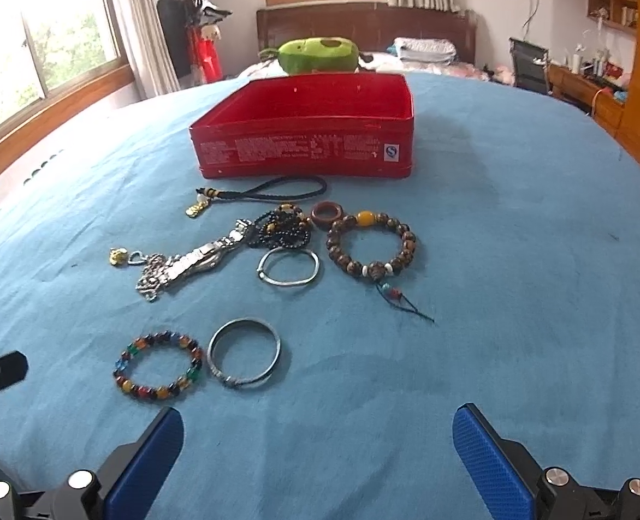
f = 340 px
What's the straight distance from the open red box at (x=307, y=125) over to pixel (x=337, y=402)? Measure in mm.
distance from the open red box at (x=307, y=125) to pixel (x=337, y=402) is roughly 263 millimetres

The green plush toy at (x=314, y=54) vs the open red box at (x=307, y=125), which is nearer the lens?
In the comparison between the green plush toy at (x=314, y=54) and the open red box at (x=307, y=125), the closer to the camera is the open red box.

With pixel (x=341, y=326) as zero, what's the depth of pixel (x=304, y=88)? Measure in mm.
Along the optical axis, pixel (x=304, y=88) is offset behind pixel (x=341, y=326) by 284 millimetres.

What's the range from the camera to pixel (x=330, y=360)? Measure in mm.
The distance from the camera to pixel (x=330, y=360) is 200 millimetres.

Is pixel (x=575, y=213) farther from the camera than pixel (x=337, y=402)? Answer yes or no.
yes

How far into the scene is pixel (x=267, y=66), counting from the camera? Measure in mm.
The image puts pixel (x=267, y=66) at a depth of 2281 millimetres.

What's the distance to pixel (x=94, y=467) from the camera position? Measure in mm.
In camera coordinates, pixel (x=94, y=467) has a depth of 148 millimetres.

